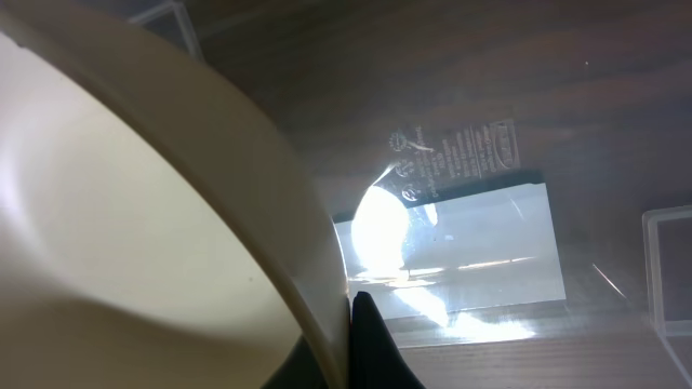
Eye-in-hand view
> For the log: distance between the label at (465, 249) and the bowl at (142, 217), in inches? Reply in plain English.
It comes to 6.3 inches.
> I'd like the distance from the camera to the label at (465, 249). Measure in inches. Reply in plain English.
Depth: 7.7 inches.
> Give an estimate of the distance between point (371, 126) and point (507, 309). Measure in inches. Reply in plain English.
Just about 5.2 inches.
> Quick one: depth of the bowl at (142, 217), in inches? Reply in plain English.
Around 5.2 inches.
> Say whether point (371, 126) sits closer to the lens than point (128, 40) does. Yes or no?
no
